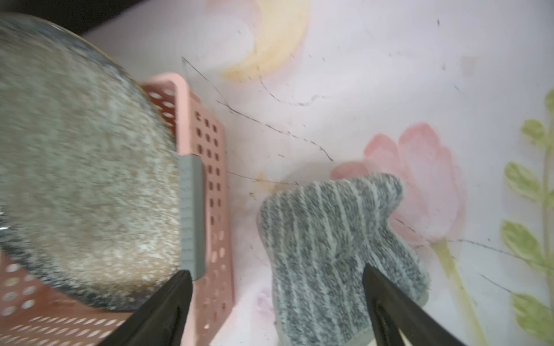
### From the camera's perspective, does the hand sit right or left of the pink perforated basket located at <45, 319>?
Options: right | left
right

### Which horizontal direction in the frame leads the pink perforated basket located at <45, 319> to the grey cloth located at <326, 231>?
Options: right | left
right

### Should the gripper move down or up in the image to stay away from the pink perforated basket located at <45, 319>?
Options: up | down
up

